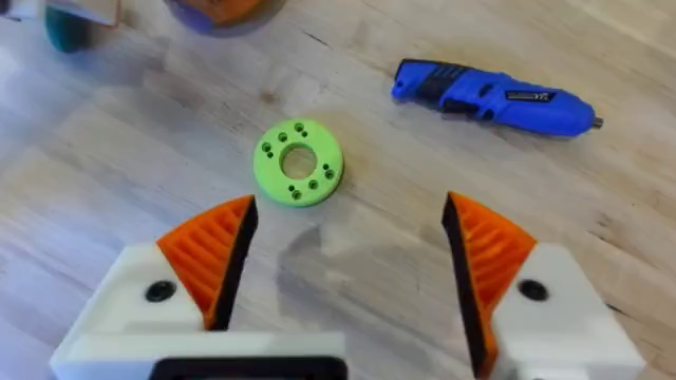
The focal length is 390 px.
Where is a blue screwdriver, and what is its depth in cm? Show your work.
Pixel: (456, 89)
Opposite edges: (395, 75), (602, 121)
Apparent size = sqrt((602 - 395)^2 + (121 - 75)^2) = 212 px
Actual size ≈ 21.5 cm
Depth = focal length * actual size / apparent size = 390 * 21.5 / 212 = 39.6 cm
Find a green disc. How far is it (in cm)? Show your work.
Pixel: (294, 133)
Opposite edges: (254, 162), (342, 162)
Apparent size = 342 - 254 = 88 px
Actual size ≈ 8.8 cm
Depth = focal length * actual size / apparent size = 390 * 8.8 / 88 = 39.0 cm
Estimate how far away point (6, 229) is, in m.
0.387
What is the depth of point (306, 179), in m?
0.381
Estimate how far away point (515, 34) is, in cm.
42.9
